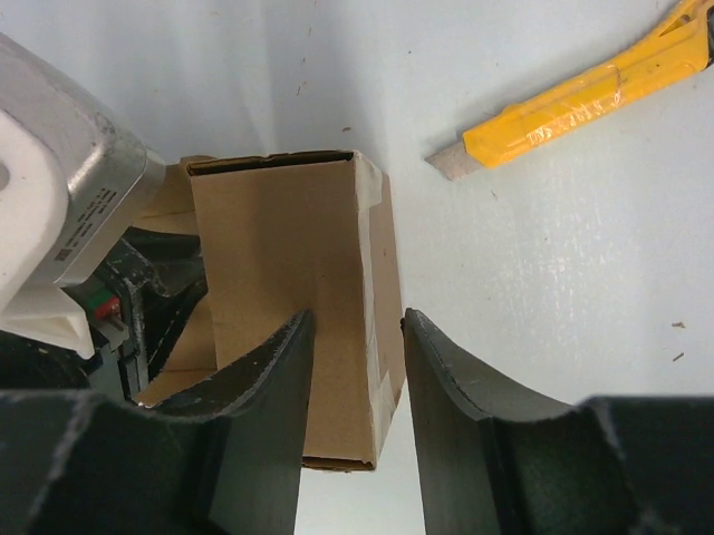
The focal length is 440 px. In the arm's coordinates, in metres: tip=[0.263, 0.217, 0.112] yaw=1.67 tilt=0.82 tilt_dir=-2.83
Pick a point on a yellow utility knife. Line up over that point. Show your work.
Yellow utility knife: pixel (677, 50)
Where the gripper would land: (358, 319)
Offset right in the image ≈ 0.129 m
Offset up in the image ≈ 0.111 m
Image right, in the arm's axes = (cos(yaw), sin(yaw)) = (cos(1.67), sin(1.67)) = (-0.099, 0.995)
Image up, in the arm's axes = (-sin(yaw), cos(yaw)) = (-0.995, -0.099)
Move = offset right * image right + offset up * image up = 0.129 * (-0.099, 0.995) + 0.111 * (-0.995, -0.099) = (-0.123, 0.117) m
Target = tip + move = (0.263, 0.217) + (-0.123, 0.117) = (0.140, 0.334) m
Length of the move = sqrt((-0.123)^2 + 0.117^2) = 0.170 m
Lined up before moving (within 0.02 m)? 0.170 >= 0.02, so no
